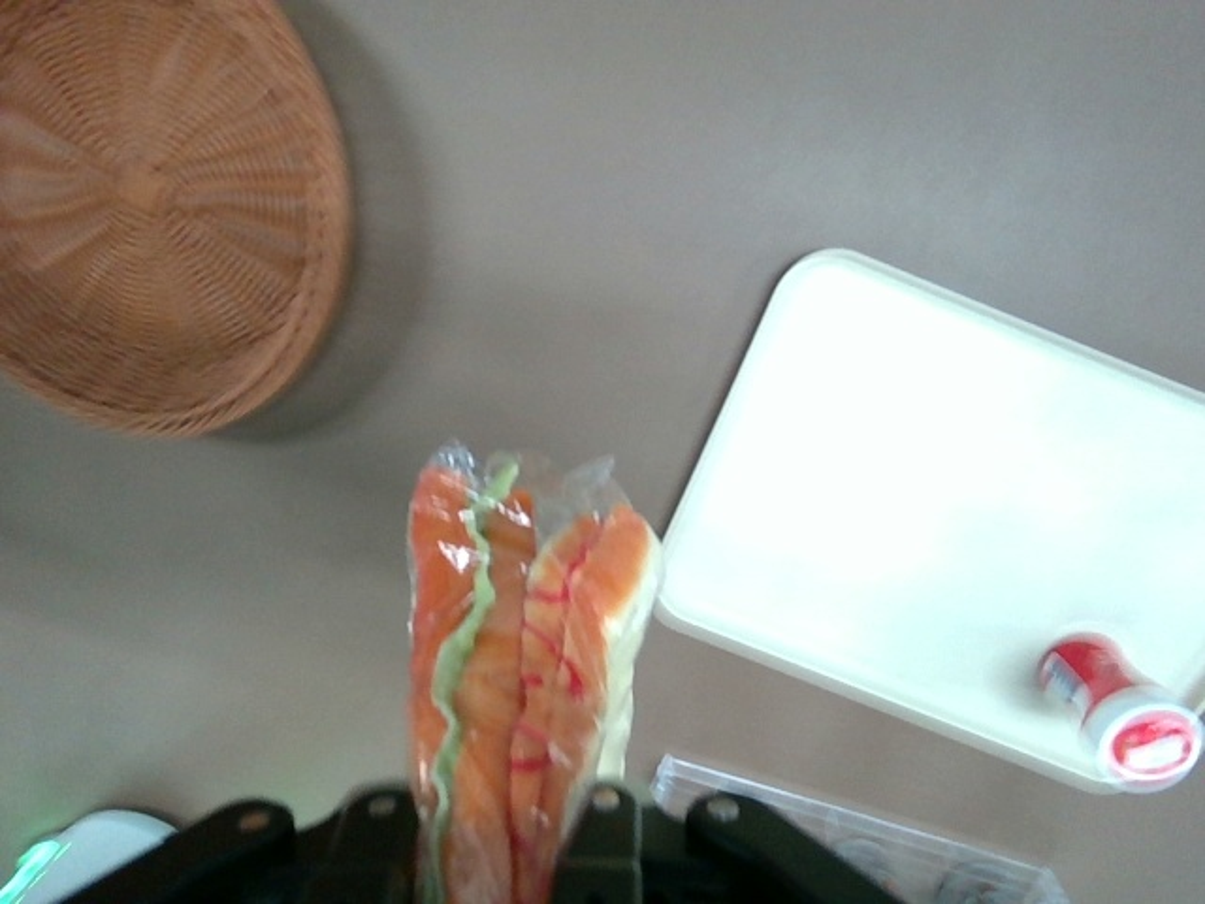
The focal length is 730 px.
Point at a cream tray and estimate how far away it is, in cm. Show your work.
Location: (942, 511)
Endpoints: (904, 716), (1056, 337)
Apparent span = sqrt((1056 - 904)**2 + (716 - 337)**2) = 408 px
Physical span ~ 27.4 cm
Distance from the camera = focal length * physical span / apparent span = 730 * 27.4 / 408 = 49.0 cm
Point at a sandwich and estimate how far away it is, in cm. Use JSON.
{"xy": [530, 643], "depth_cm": 13.0}
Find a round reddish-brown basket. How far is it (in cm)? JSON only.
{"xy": [160, 209], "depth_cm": 45.2}
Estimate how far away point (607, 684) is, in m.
0.131
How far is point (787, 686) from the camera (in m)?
0.520
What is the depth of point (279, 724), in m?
0.582
